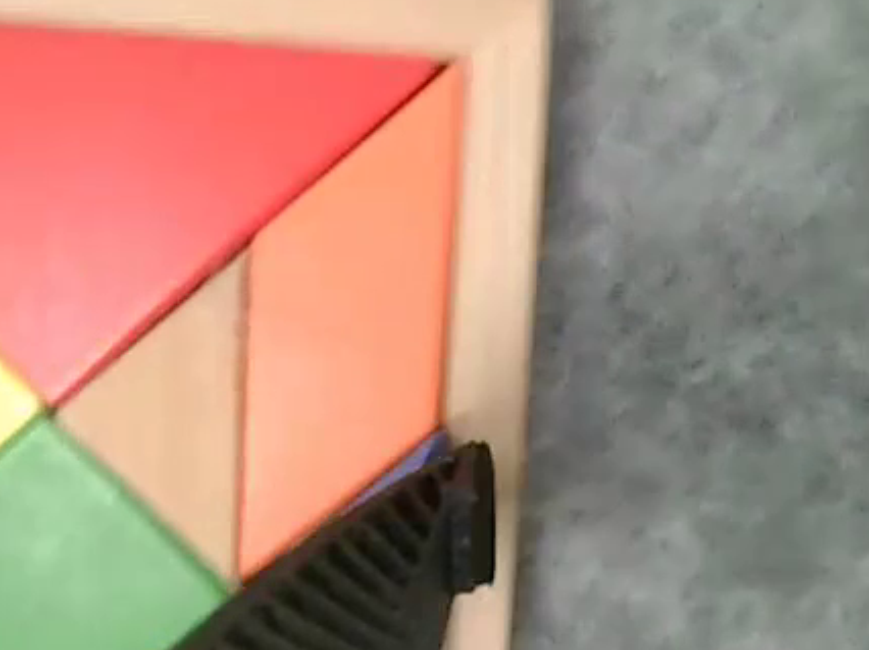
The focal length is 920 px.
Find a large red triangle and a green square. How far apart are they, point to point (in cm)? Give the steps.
Large red triangle: at (76, 174), depth ≈ 11.7 cm
Green square: at (39, 569), depth ≈ 12.6 cm
Offset across the image ≈ 5.3 cm
Depth offset = 12.6 - 11.7 = 0.9 cm
Total distance = √(offset across the image² + depth offset²) = √(5.3² + 0.9²) = 5.4 cm
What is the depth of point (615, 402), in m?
0.132
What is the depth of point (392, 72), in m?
0.115
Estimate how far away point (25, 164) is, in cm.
11.6
